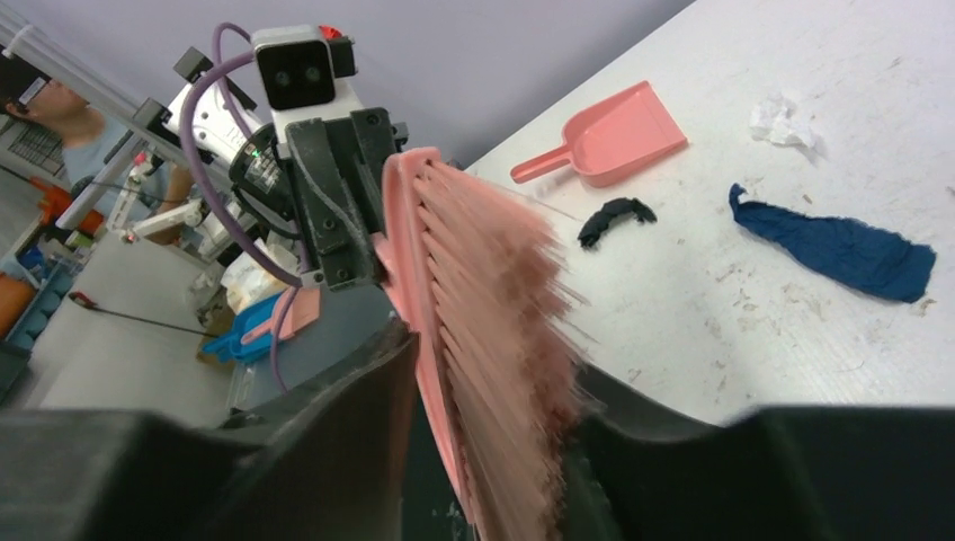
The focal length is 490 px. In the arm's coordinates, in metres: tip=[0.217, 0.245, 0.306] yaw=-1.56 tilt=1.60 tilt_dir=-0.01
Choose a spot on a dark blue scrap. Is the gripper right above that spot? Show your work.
Dark blue scrap: pixel (860, 254)
Where the gripper would land: (741, 531)
Error right in the picture: about 0.147 m
Error up in the picture: about 0.161 m
Picture right, in the arm's axes = (cos(yaw), sin(yaw)) = (cos(-1.56), sin(-1.56)) = (0.011, -1.000)
Picture up, in the arm's axes = (-sin(yaw), cos(yaw)) = (1.000, 0.011)
Move = error right * picture right + error up * picture up = 0.147 * (0.011, -1.000) + 0.161 * (1.000, 0.011) = (0.163, -0.145) m
Goal = tip + move = (0.217, 0.245) + (0.163, -0.145) = (0.380, 0.100) m
Distance to move = sqrt(0.163^2 + (-0.145)^2) = 0.218 m
Lined up (within 0.02 m)? 0.218 >= 0.02, so no
